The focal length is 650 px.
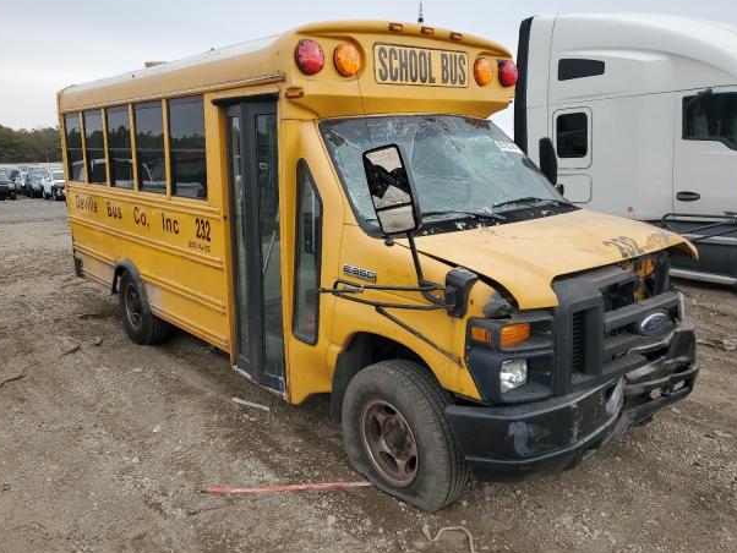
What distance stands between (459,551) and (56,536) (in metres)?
2.18

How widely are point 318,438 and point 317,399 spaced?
0.65 meters

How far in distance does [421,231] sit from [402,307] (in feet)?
1.69

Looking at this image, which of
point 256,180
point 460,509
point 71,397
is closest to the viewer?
point 460,509

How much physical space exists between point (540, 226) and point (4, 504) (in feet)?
11.8

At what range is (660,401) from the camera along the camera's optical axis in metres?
3.66

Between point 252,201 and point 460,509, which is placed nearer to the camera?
point 460,509

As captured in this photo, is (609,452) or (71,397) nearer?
(609,452)

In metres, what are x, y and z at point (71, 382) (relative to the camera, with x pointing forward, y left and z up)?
(5.79, 2.64, -0.94)

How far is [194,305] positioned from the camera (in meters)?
5.53

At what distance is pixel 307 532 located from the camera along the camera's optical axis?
3.51m

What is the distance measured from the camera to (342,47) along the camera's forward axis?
3916 millimetres

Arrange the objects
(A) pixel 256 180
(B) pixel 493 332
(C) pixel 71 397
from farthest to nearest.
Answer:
(C) pixel 71 397 > (A) pixel 256 180 > (B) pixel 493 332

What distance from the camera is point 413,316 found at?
11.0 ft

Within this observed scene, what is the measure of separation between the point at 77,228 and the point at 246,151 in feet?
14.6

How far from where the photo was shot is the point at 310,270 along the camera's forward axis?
408 centimetres

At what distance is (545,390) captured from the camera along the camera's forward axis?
309 centimetres

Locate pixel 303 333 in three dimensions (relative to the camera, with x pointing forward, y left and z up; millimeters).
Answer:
(4202, 424, -369)

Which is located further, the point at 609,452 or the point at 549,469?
the point at 609,452

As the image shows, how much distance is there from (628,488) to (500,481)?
3.63 ft

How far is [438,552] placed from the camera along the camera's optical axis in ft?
10.9

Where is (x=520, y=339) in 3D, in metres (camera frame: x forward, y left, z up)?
(3.05, -0.72, -0.30)

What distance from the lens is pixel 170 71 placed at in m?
5.29
